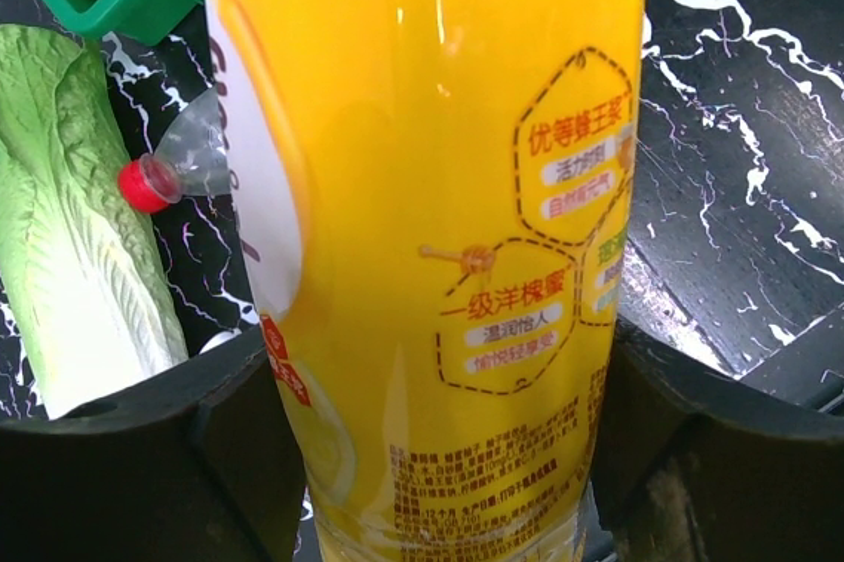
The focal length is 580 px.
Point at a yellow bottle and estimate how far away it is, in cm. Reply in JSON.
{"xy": [426, 162], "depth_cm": 6.5}
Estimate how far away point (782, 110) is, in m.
0.316
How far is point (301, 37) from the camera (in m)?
0.061
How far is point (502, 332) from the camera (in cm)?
7.6
